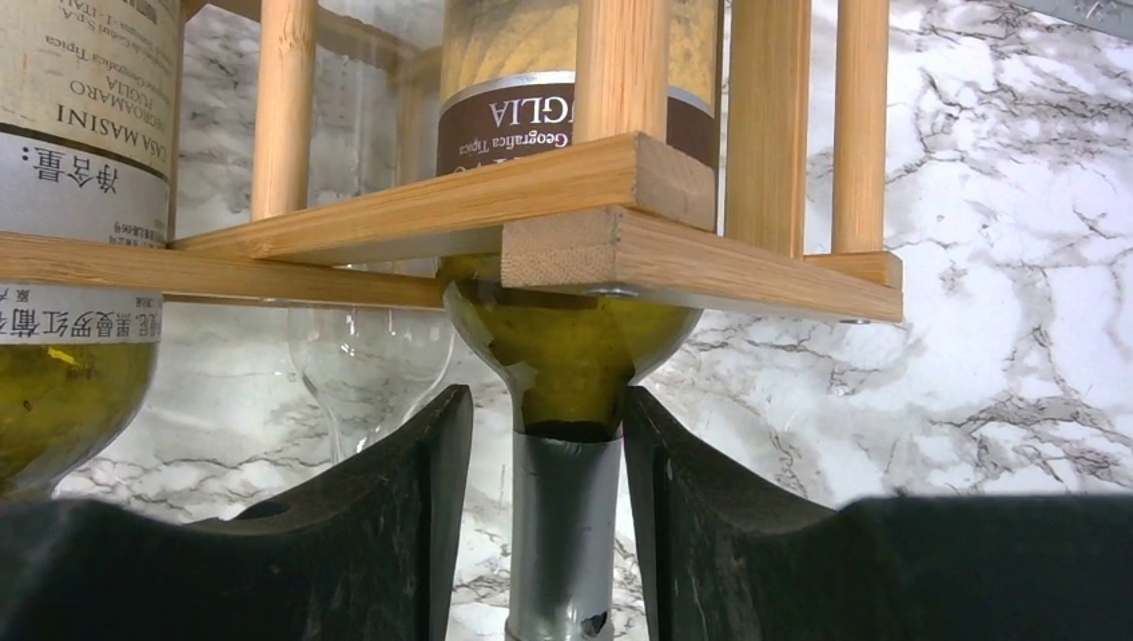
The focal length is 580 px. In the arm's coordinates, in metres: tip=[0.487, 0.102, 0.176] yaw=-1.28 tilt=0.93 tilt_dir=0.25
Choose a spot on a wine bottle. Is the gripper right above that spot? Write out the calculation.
Wine bottle: pixel (88, 52)
Where the gripper would land: (549, 397)
Offset right in the picture ≈ -0.098 m
Offset up in the picture ≈ 0.076 m
Picture right, in the arm's axes = (cos(yaw), sin(yaw)) = (cos(-1.28), sin(-1.28)) = (0.287, -0.958)
Picture up, in the arm's axes = (-sin(yaw), cos(yaw)) = (0.958, 0.287)
Move = offset right × picture right + offset up × picture up = -0.098 × (0.287, -0.958) + 0.076 × (0.958, 0.287) = (0.045, 0.116) m
Goal = tip + move = (0.487, 0.102) + (0.045, 0.116) = (0.532, 0.218) m
Length of the move = √(0.045² + 0.116²) = 0.124 m
Lined up (within 0.02 m)? 0.124 ≥ 0.02, so no
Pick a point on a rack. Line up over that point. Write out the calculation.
Rack: pixel (592, 212)
Where the gripper would land: (549, 397)
Offset right in the picture ≈ 0.004 m
Offset up in the picture ≈ 0.027 m
Picture right, in the arm's axes = (cos(yaw), sin(yaw)) = (cos(-1.28), sin(-1.28)) = (0.287, -0.958)
Picture up, in the arm's axes = (-sin(yaw), cos(yaw)) = (0.958, 0.287)
Move = offset right × picture right + offset up × picture up = 0.004 × (0.287, -0.958) + 0.027 × (0.958, 0.287) = (0.027, 0.004) m
Goal = tip + move = (0.487, 0.102) + (0.027, 0.004) = (0.514, 0.106) m
Length of the move = √(0.027² + 0.004²) = 0.027 m
Lined up before moving (within 0.02 m)? 0.027 ≥ 0.02, so no
